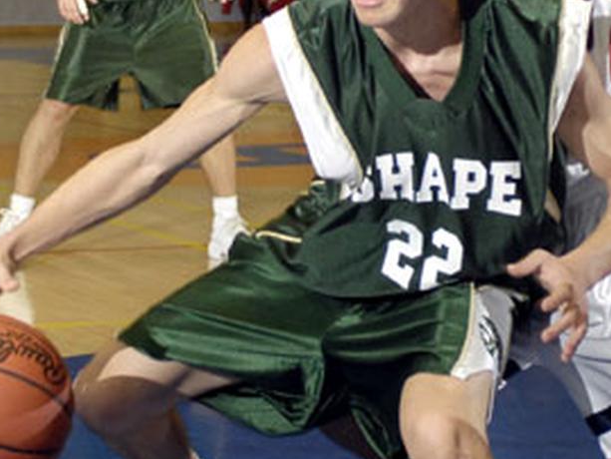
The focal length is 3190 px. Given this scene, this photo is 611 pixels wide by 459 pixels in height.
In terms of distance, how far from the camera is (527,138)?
587 centimetres

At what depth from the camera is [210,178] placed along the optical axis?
11.9 meters

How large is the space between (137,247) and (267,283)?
237 inches

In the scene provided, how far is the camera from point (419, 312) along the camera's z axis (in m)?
5.89

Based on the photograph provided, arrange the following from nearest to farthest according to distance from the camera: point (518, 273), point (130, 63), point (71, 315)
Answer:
point (518, 273), point (71, 315), point (130, 63)

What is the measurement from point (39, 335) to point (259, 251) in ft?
2.08

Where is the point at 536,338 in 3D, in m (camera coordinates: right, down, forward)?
(0.45, 0.21, 6.28)

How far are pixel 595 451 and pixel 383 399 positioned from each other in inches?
78.6

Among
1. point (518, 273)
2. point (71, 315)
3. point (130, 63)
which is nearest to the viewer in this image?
point (518, 273)

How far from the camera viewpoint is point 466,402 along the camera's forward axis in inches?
217

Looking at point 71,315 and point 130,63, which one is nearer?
point 71,315

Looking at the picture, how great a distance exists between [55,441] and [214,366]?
45 centimetres

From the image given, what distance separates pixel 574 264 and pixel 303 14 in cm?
96

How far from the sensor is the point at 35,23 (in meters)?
37.1

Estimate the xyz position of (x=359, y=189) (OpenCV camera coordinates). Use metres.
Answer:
(0.10, -0.08, 6.02)

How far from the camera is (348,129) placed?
5962mm

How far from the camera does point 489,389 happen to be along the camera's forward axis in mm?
5685

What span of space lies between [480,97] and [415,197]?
22 centimetres

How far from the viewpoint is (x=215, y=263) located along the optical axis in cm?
1158

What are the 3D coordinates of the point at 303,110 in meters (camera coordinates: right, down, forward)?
(0.00, -0.22, 6.00)

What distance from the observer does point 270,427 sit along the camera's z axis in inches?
247

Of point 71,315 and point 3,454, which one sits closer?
point 3,454
